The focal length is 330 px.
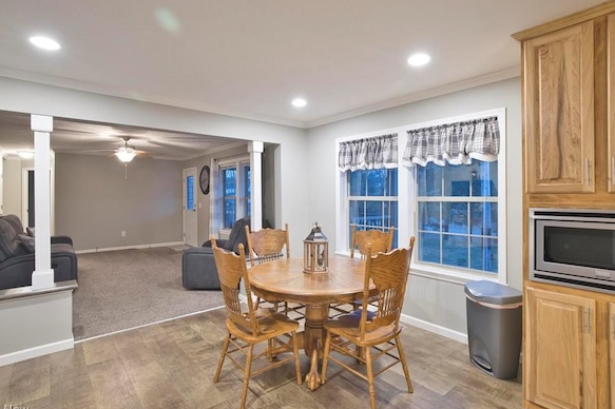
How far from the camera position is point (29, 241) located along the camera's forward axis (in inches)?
165

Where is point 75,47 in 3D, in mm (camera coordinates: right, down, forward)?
(-1636, -1105, 2337)

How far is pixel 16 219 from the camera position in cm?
552

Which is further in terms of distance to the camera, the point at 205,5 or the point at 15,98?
the point at 15,98

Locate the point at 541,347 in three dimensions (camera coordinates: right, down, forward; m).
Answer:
(1.42, 0.86, 2.04)

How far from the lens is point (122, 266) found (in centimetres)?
650

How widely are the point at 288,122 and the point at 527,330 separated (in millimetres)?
3594

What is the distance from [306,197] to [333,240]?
798mm

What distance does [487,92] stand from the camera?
2.97 m

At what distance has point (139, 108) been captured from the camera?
3.43m

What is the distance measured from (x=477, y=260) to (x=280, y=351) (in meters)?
2.04

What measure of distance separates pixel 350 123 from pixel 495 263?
7.50ft

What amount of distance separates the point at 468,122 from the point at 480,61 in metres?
0.60

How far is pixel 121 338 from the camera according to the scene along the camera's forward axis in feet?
10.7

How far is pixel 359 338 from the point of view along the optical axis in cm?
215

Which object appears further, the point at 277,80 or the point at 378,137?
the point at 378,137

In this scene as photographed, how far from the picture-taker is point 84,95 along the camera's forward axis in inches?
122

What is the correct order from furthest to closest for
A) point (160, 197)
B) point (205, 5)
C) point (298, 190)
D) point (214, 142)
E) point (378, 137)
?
point (160, 197) → point (214, 142) → point (298, 190) → point (378, 137) → point (205, 5)

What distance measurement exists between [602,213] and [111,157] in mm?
9118

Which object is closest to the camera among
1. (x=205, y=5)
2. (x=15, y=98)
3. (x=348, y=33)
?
(x=205, y=5)

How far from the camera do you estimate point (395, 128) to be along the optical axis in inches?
147

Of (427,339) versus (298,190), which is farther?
(298,190)

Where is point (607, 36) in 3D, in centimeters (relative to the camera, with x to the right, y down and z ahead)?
(163, -91, 179)
